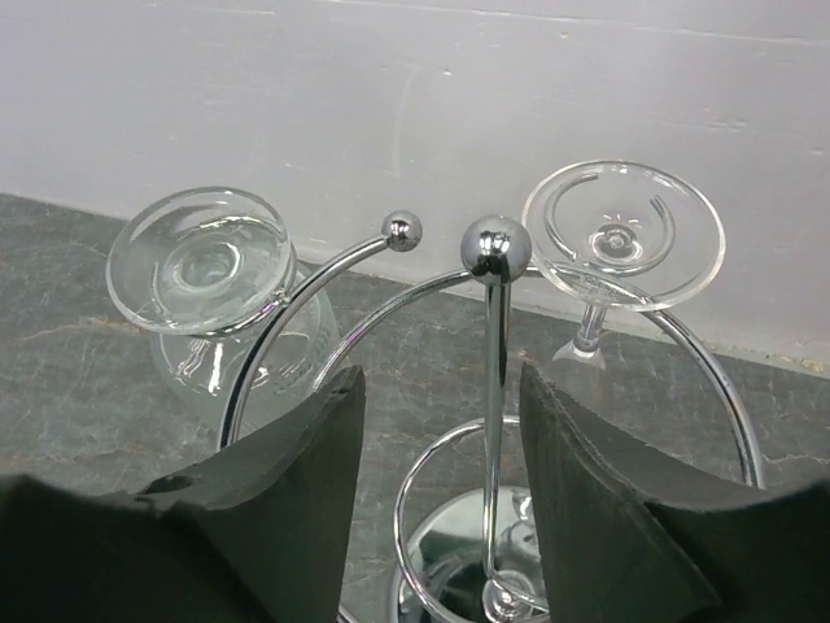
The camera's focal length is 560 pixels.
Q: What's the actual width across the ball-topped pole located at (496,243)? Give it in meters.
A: 0.014 meters
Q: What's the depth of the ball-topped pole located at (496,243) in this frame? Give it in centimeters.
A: 10.6 centimeters
